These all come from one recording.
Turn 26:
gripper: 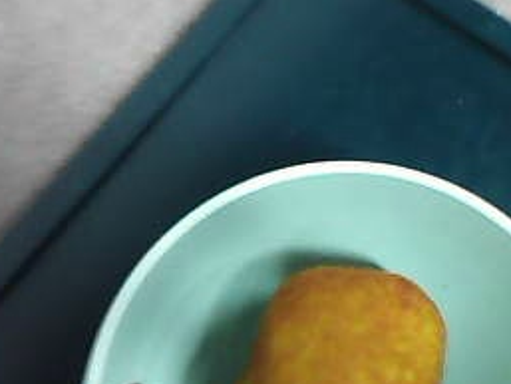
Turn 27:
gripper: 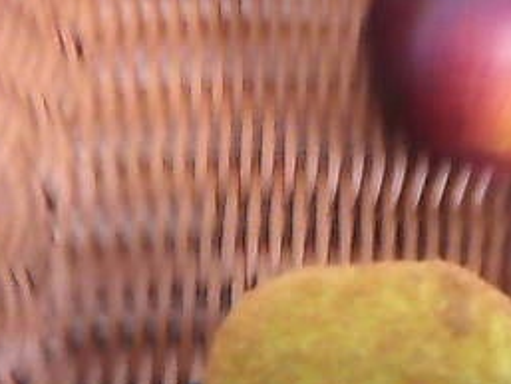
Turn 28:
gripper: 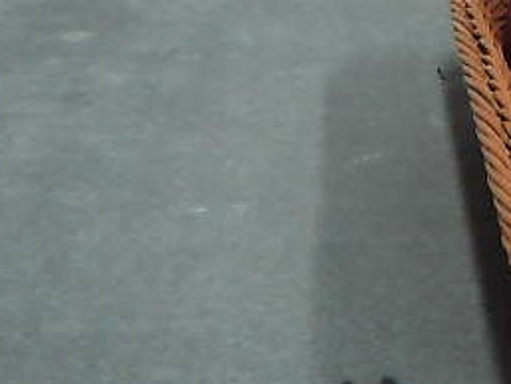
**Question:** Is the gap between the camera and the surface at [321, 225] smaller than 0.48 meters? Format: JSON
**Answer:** {"answer": true}

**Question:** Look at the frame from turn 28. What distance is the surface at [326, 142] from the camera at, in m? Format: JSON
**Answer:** {"answer_m": 0.422}

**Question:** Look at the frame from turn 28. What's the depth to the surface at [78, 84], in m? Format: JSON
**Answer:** {"answer_m": 0.494}

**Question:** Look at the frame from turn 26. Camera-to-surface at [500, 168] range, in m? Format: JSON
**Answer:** {"answer_m": 0.284}

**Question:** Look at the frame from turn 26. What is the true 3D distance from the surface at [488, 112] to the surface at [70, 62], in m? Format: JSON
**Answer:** {"answer_m": 0.136}

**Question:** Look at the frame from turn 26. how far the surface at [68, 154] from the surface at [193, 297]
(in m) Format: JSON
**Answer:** {"answer_m": 0.069}

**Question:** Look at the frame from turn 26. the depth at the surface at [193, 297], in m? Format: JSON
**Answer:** {"answer_m": 0.249}

